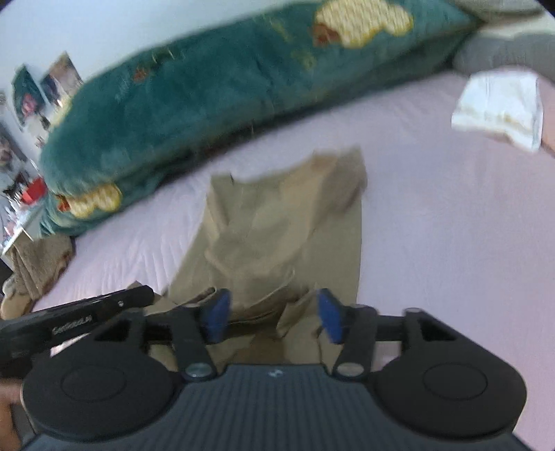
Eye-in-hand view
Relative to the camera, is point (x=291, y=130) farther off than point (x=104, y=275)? yes
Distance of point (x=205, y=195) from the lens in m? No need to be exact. 0.47 m from the camera.
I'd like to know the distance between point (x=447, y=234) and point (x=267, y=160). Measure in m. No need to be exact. Estimated: 0.35 m.
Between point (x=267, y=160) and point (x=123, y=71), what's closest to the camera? Point (x=267, y=160), it seems.
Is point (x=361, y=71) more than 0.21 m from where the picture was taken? yes
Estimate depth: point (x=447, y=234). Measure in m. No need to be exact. The depth is 0.21 m.
